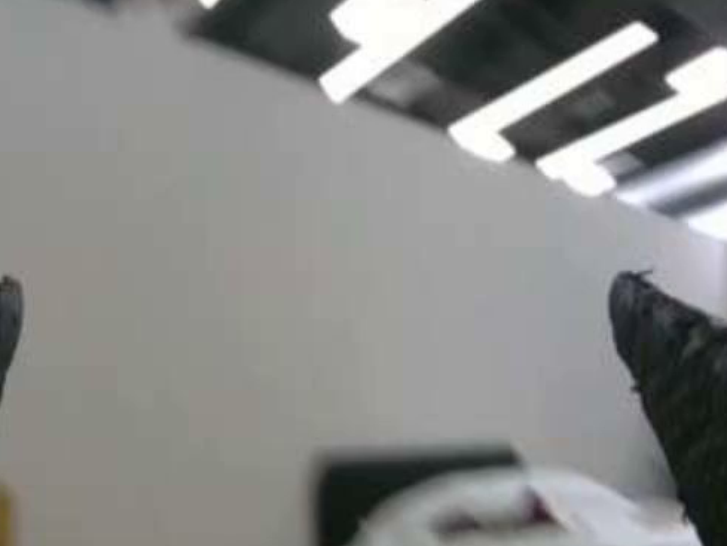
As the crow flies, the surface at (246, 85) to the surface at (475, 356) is 1.5 m.
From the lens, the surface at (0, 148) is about 2.2 m away.
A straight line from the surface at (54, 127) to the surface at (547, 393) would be 2.7 m long.
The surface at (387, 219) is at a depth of 3.4 m.
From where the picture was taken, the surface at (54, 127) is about 2.3 m away.
